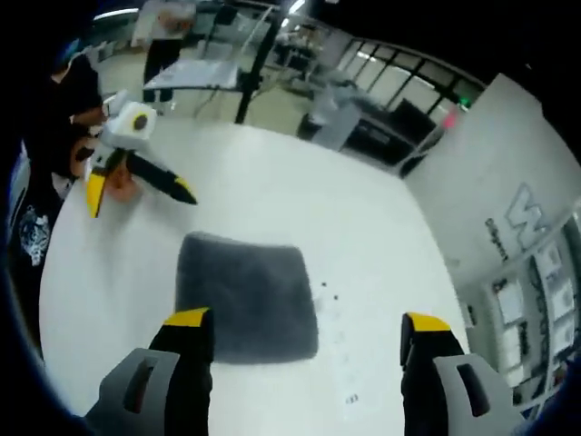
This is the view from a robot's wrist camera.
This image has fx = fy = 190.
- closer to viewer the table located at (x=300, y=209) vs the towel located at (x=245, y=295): The towel
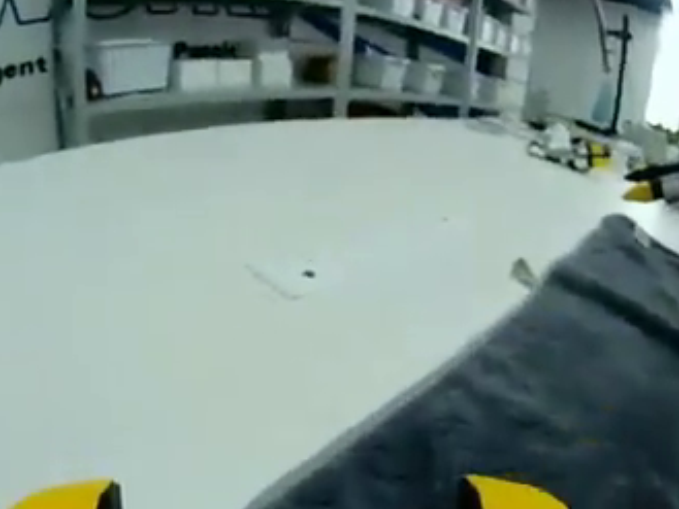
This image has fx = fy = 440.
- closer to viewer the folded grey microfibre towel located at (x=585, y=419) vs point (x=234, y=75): The folded grey microfibre towel located at (x=585, y=419)
